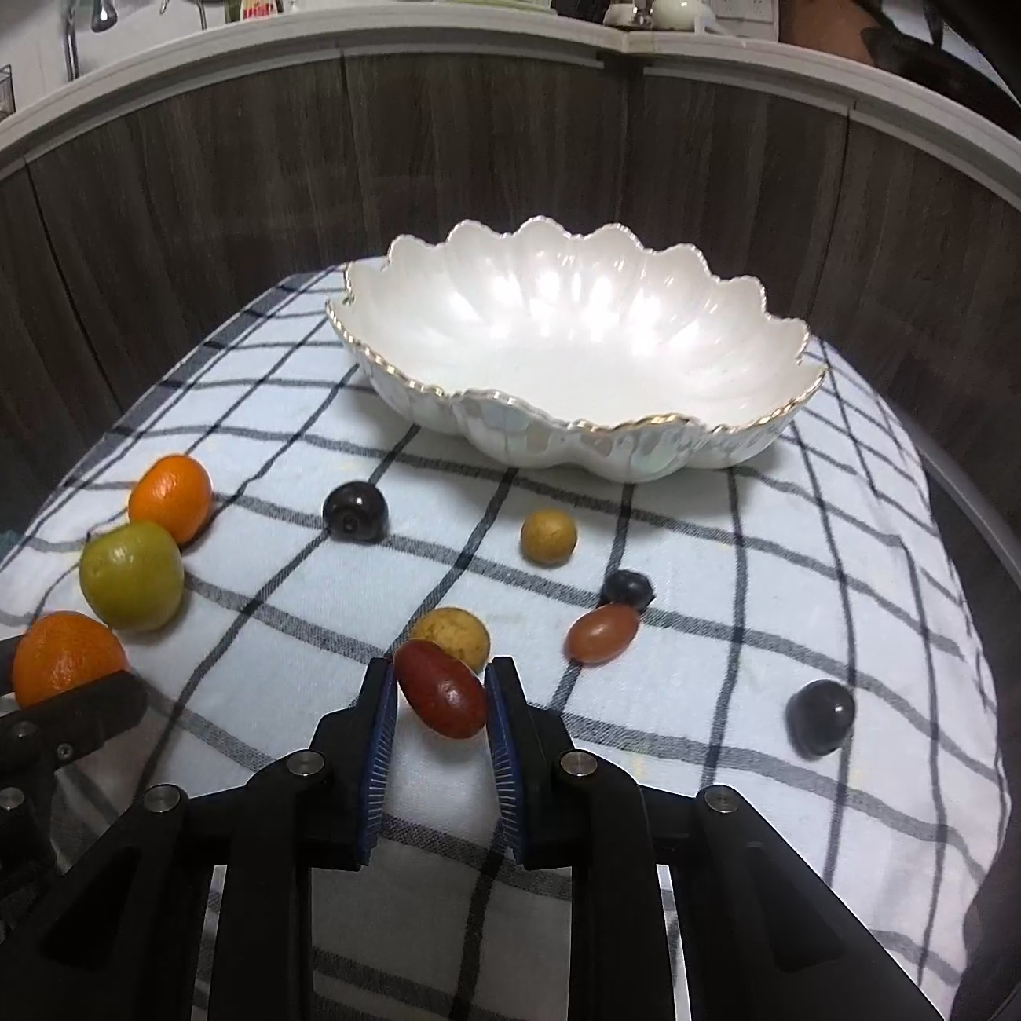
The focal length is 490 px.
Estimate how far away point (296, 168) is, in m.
0.44
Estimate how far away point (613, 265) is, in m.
0.32
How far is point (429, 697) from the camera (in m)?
0.11
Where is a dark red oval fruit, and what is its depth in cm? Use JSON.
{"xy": [441, 697], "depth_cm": 11.1}
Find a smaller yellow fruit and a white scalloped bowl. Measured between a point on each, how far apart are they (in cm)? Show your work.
Smaller yellow fruit: pixel (547, 536), depth ≈ 18.7 cm
White scalloped bowl: pixel (575, 354), depth ≈ 29.9 cm
Offset across the image ≈ 13.3 cm
Depth offset = 29.9 - 18.7 = 11.2 cm
Distance = sqrt(offset across the image^2 + depth offset^2) = sqrt(13.3^2 + 11.2^2) = 17.4 cm
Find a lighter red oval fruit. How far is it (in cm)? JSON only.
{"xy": [602, 634], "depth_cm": 16.0}
